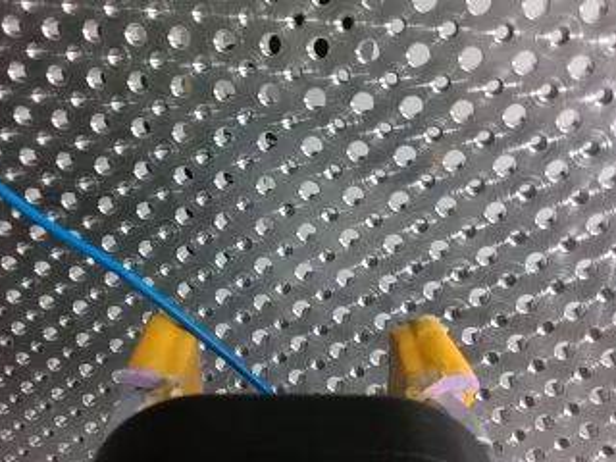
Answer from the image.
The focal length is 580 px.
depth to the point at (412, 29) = 23 cm
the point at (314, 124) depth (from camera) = 25 cm
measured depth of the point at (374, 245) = 27 cm
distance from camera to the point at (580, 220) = 25 cm
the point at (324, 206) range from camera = 26 cm
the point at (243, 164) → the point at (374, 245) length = 7 cm
